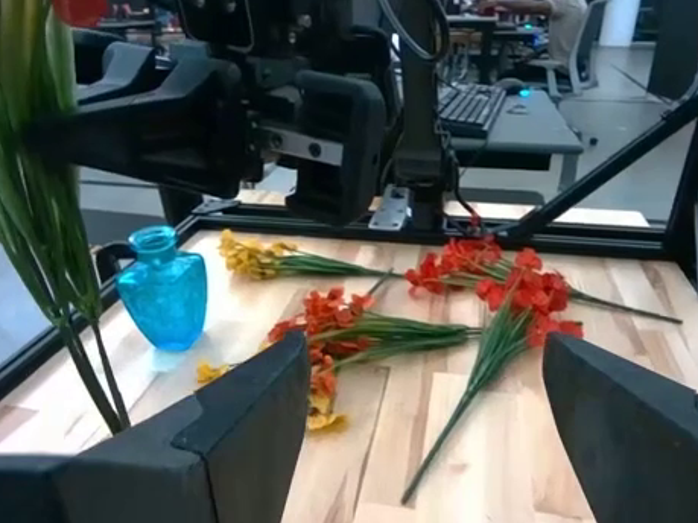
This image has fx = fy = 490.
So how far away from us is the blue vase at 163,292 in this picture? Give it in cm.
50.5 centimetres.

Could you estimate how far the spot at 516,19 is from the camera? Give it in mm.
3616 millimetres.

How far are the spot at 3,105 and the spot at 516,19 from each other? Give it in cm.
411.1 centimetres.

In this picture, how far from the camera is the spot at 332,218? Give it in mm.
217 millimetres.

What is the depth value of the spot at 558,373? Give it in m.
0.096 metres.

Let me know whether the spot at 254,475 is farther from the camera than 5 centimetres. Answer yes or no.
Yes.

